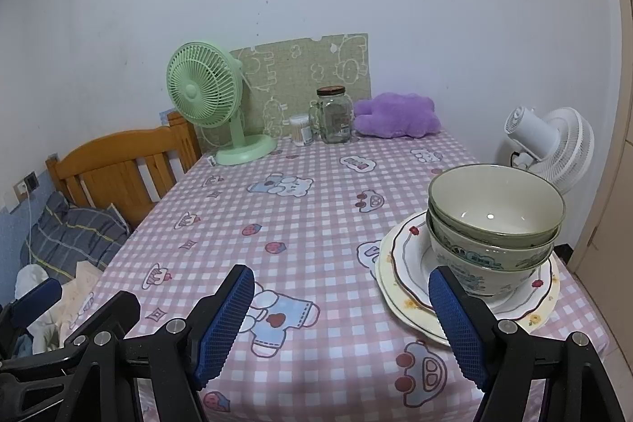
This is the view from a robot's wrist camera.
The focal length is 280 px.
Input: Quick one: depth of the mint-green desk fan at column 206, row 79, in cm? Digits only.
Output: 50.6
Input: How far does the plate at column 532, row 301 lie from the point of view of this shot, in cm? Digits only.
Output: 19.8
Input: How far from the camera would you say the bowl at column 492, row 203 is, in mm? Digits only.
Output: 254
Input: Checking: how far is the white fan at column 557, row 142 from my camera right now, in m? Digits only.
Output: 0.581
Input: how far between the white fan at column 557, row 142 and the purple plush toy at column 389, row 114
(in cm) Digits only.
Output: 48.5
